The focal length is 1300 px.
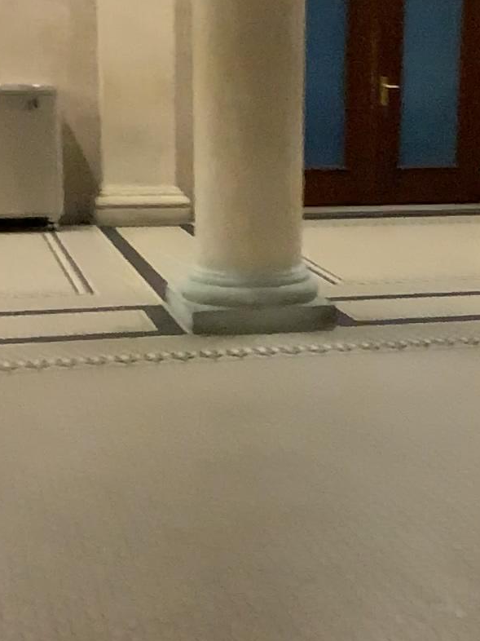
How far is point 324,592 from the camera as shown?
3284mm

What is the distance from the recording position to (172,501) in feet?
12.9

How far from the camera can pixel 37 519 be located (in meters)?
3.78

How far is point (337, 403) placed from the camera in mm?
4948
